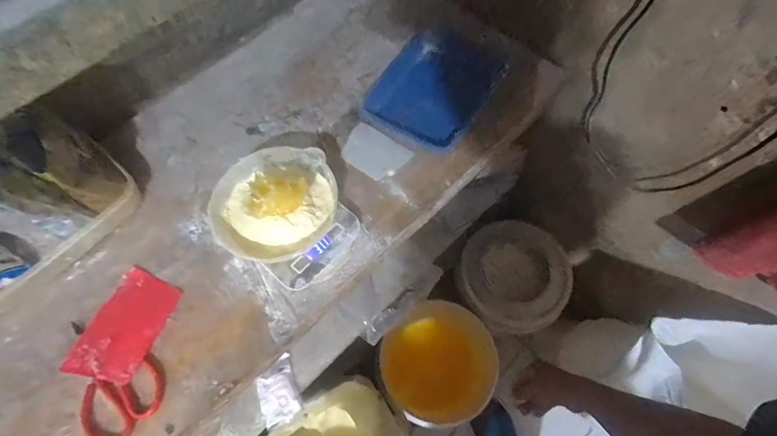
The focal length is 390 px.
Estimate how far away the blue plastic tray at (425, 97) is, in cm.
67.1
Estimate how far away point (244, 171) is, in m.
0.493
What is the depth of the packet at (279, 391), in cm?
79.2
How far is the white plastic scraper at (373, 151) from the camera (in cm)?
63.5
